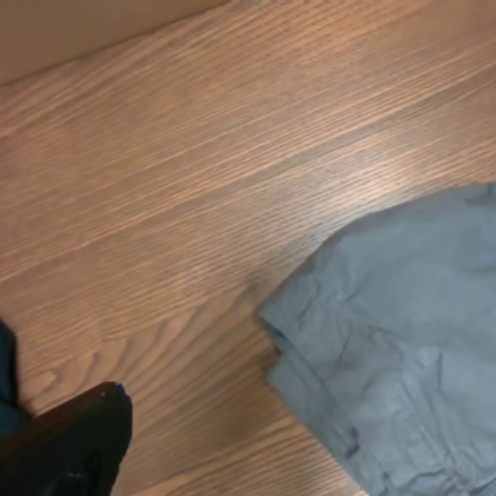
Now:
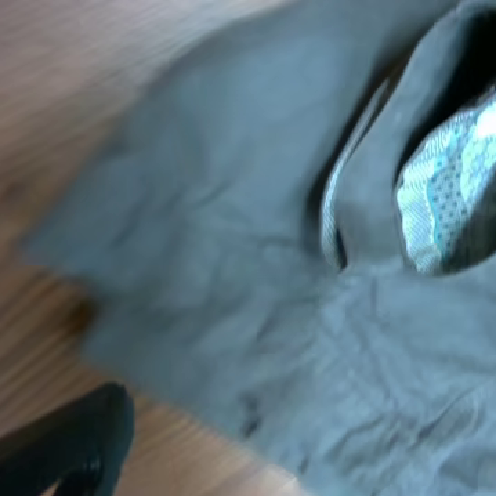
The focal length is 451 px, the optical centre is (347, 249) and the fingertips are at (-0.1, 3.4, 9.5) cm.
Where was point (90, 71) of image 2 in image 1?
[300, 234]
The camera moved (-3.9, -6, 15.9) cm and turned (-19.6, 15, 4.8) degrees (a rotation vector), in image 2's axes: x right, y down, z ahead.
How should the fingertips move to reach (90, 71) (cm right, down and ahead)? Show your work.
Match in image 1: (300, 234)
Lens distortion: small
Corrected for the turn = (300, 234) rotated by (19.6, -15, -4.8) degrees = (156, 74)
Shift in x = 156 - 90 = 66 px
Pixels from centre = 156 - 347 = -191 px
Depth = (focal length * move right - pixels from centre * move ahead) / shift = (451 * (-3.9) - (-191) * 15.9) / 66 = (-1758.9 - (-3036.9)) / 66 = 1278 / 66 = 19.4 cm
Right of the camera ≈ -11.2 cm
Down from the camera ≈ -7.8 cm
Offset = (right, down, depth) - fingertips = (-11.2, -7.8, 19.4) - (-0.1, 3.4, 9.5) = (-11.1, -11.2, 9.9) cm
Between the fingers? no
